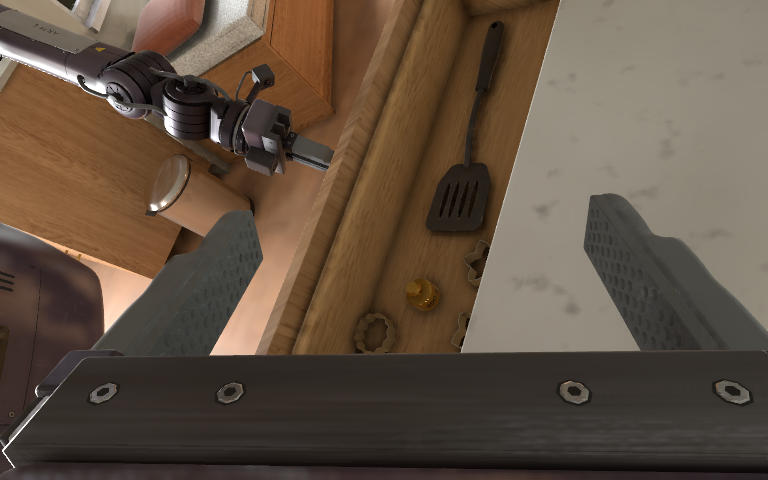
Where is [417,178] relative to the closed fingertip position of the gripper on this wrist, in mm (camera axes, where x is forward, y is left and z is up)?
(500, -35, 81)

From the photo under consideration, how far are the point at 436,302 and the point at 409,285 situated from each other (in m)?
0.041

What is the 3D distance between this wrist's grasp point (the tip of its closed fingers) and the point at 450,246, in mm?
433

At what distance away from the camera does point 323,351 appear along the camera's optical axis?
557 millimetres

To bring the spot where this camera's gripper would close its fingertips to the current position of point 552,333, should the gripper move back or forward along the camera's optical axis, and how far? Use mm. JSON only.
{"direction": "forward", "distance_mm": 156}

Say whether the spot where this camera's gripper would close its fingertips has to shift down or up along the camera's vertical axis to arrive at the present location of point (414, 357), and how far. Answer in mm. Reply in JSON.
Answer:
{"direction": "down", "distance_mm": 23}

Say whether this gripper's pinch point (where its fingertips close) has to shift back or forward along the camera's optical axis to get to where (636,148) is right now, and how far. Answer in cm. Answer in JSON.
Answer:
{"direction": "forward", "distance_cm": 17.6}

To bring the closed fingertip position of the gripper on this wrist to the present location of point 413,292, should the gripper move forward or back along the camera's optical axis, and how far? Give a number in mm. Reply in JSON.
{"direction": "forward", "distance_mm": 382}

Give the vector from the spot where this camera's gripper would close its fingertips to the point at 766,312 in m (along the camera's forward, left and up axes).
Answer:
(0.100, -0.199, -0.044)

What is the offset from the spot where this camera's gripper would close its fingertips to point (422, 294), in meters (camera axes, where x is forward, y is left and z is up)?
(0.391, -0.034, -0.067)

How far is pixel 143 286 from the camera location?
232.1cm

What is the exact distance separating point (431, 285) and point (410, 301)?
31mm

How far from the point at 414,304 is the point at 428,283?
0.096 feet

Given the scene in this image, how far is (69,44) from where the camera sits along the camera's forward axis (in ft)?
2.020

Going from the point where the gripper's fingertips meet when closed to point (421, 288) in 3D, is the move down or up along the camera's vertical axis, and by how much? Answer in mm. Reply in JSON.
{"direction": "down", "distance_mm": 60}

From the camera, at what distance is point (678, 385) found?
2.64 inches

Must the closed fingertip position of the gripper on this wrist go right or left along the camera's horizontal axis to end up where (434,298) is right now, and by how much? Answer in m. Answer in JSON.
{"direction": "right", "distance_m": 0.048}

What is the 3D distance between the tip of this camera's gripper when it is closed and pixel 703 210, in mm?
234

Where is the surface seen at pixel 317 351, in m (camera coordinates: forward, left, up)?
(0.549, 0.076, -0.128)

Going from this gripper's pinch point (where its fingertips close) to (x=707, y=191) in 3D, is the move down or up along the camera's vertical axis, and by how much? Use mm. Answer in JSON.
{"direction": "up", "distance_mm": 27}
